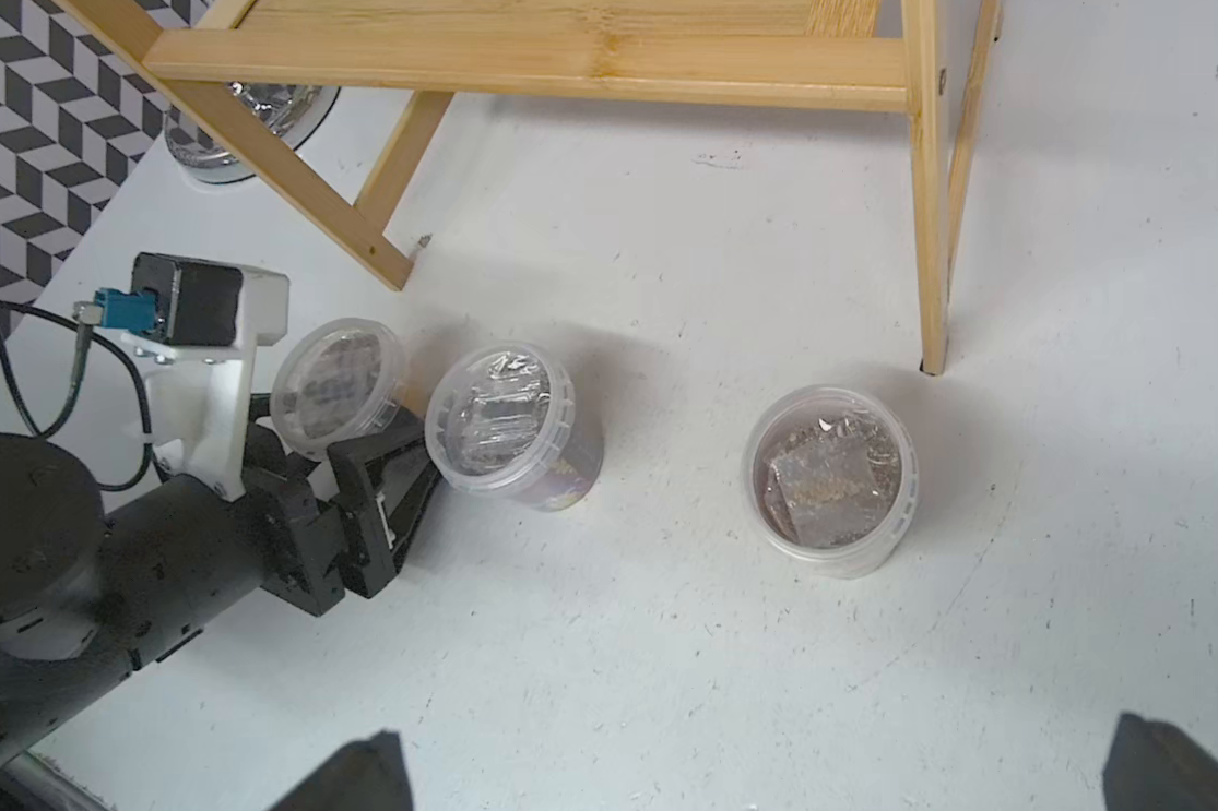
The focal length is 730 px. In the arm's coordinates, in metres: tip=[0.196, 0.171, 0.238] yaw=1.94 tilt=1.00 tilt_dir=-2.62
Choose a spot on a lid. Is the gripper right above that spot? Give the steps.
Lid: pixel (344, 368)
Spot straight below the gripper: (852, 779)
Offset right in the image ≈ -0.227 m
Offset up in the image ≈ 0.163 m
Image right, in the arm's axes = (cos(yaw), sin(yaw)) = (cos(1.94), sin(1.94)) = (-0.361, 0.933)
Image up, in the arm's axes = (-sin(yaw), cos(yaw)) = (-0.933, -0.361)
Move = offset right · image right + offset up · image up = -0.227 · (-0.361, 0.933) + 0.163 · (-0.933, -0.361) = (-0.070, -0.271) m
Target = tip + move = (0.196, 0.171) + (-0.070, -0.271) = (0.126, -0.100) m
Length of the move = √((-0.070)² + (-0.271)²) = 0.280 m
Lined up (within 0.02 m)? 0.280 ≥ 0.02, so no
